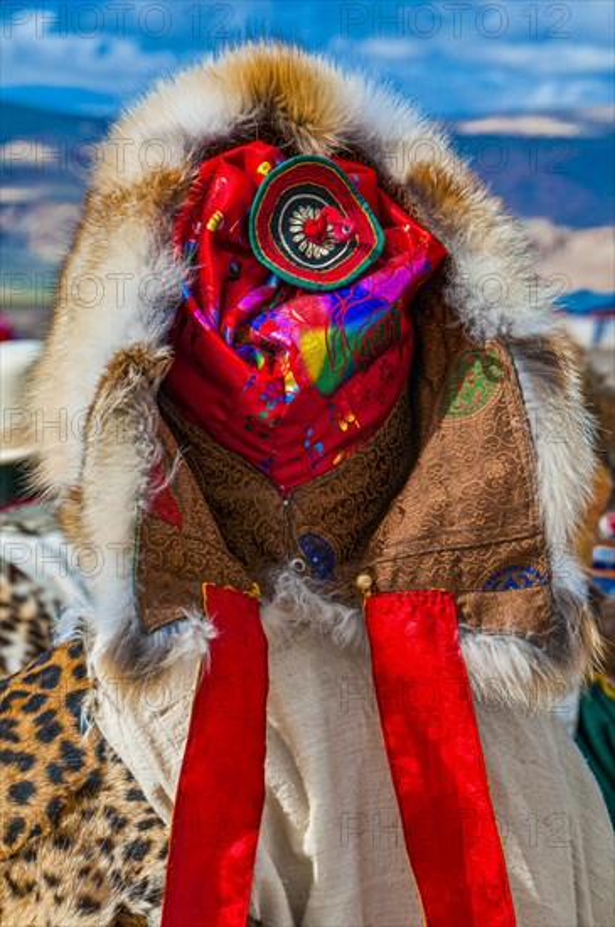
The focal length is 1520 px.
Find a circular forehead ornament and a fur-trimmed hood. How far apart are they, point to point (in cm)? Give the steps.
Circular forehead ornament: pixel (314, 225), depth ≈ 104.9 cm
Fur-trimmed hood: pixel (147, 297), depth ≈ 97.8 cm
Gap in the image plane ≈ 12.2 cm
Depth gap = 104.9 - 97.8 = 7.1 cm
Straight-line distance = √(gap in the image plane² + depth gap²) = √(12.2² + 7.1²) = 14.1 cm
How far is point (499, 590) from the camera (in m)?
1.04
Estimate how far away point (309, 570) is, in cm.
103.1
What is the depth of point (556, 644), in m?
1.04
